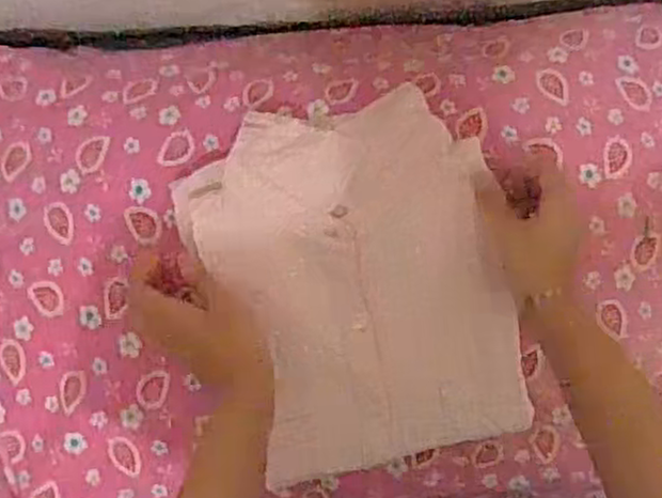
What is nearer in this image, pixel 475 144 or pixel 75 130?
pixel 475 144

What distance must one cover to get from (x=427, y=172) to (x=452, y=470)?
25.9 centimetres

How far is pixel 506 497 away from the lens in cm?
64.5

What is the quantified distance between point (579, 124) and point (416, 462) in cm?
30.2

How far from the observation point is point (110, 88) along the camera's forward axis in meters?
0.652

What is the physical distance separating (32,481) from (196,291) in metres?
0.213

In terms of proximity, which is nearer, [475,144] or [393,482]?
[475,144]

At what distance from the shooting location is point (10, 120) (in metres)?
0.652

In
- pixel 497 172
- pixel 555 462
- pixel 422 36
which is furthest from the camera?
pixel 422 36

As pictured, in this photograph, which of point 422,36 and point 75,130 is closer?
point 75,130

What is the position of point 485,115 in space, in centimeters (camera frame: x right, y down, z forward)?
(12.1, -10.4, 60.3)

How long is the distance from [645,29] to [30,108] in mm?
517

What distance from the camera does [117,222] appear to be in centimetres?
60.9

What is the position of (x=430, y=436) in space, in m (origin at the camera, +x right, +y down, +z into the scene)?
(0.075, 0.142, 0.571)

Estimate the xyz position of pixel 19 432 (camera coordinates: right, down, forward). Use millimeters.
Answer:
(-246, 146, 621)

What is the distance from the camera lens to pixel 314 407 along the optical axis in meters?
0.567

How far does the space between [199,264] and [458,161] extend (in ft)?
0.664

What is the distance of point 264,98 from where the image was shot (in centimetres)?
62.3

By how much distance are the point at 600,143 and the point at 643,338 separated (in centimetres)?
15.7

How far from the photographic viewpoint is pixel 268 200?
561mm

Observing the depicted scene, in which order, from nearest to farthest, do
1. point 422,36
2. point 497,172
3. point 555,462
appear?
point 497,172 < point 555,462 < point 422,36

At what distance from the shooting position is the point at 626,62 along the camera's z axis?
0.624 meters

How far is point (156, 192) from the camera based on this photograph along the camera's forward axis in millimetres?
608
